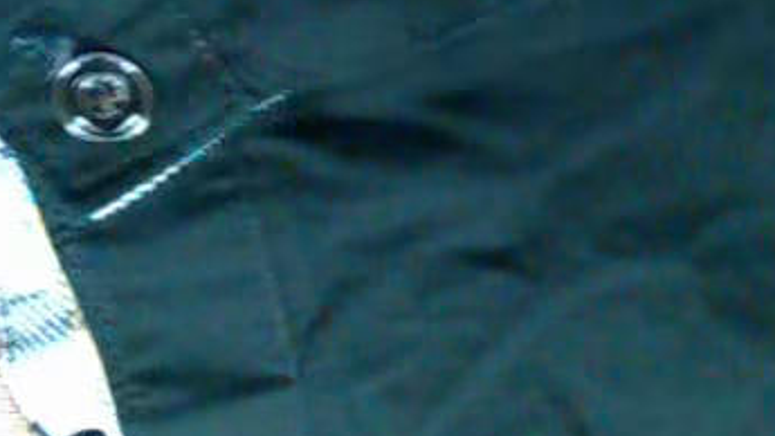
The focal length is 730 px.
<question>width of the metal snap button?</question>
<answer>1.8 cm</answer>
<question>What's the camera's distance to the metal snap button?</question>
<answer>13.8 cm</answer>
